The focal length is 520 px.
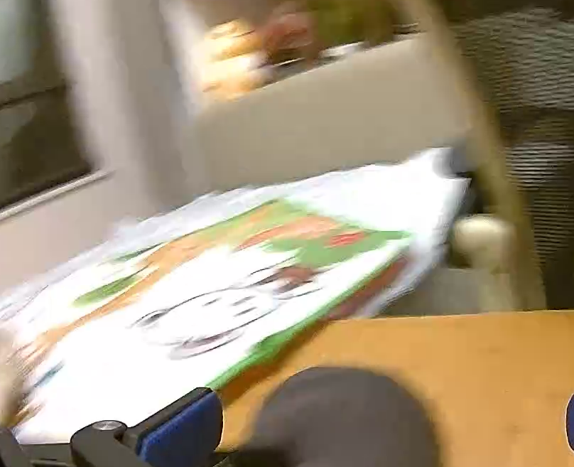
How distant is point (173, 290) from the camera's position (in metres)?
0.726

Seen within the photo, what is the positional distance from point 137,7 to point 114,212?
1087 mm

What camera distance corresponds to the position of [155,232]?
1.449 m

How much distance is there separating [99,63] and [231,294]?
7.895 feet

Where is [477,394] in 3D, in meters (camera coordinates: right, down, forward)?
(0.120, 0.103, 0.312)

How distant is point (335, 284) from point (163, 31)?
7.980 ft

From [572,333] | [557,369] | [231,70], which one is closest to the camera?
[557,369]

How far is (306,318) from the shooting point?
0.490 metres

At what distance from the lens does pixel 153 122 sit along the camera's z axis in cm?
271.7

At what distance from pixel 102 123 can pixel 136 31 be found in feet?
1.686

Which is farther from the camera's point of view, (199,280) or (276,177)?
(276,177)

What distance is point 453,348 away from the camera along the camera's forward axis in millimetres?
379

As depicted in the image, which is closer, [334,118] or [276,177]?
[334,118]

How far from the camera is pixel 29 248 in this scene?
2348 mm

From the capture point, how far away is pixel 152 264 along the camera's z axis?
1032 mm

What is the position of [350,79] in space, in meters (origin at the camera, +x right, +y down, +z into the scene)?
(0.170, -0.437, 1.459)

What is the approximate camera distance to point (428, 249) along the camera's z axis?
0.645m

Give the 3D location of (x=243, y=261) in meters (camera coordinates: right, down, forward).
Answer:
(-0.066, 0.042, 0.794)

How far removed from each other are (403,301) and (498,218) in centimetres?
14.2

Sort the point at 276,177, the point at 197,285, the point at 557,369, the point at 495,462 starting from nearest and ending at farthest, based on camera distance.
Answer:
1. the point at 495,462
2. the point at 557,369
3. the point at 197,285
4. the point at 276,177

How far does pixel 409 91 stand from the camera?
133.1 cm

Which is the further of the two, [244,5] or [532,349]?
[244,5]

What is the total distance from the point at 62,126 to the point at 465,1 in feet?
8.193
